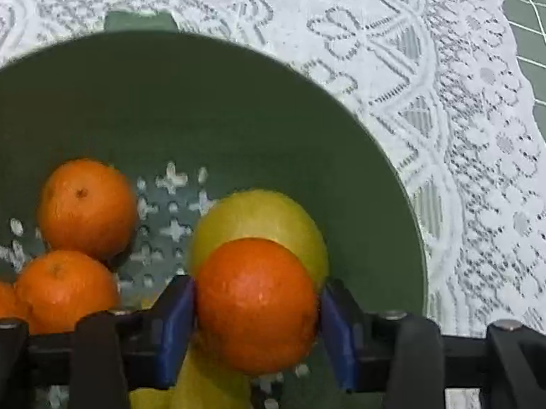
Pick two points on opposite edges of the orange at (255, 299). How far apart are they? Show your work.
Real span ~ 3.7 cm
Edges: (247, 238), (266, 373)
Span in the image = sqrt((266 - 247)**2 + (373 - 238)**2) = 136 px
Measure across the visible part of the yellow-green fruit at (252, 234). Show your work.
Real span ~ 5.3 cm
Edges: (196, 229), (324, 242)
Span in the image = sqrt((324 - 196)**2 + (242 - 229)**2) = 129 px
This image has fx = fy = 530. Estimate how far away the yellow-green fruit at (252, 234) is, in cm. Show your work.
Depth = focal length * real span / span in the image = 530 * 5.3 / 129 = 21.8 cm
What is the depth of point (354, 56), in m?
0.367
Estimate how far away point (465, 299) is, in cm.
27.3
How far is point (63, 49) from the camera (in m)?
0.214
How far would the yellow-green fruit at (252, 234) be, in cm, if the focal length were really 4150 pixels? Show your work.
Depth = focal length * real span / span in the image = 4150 * 5.3 / 129 = 170.5 cm
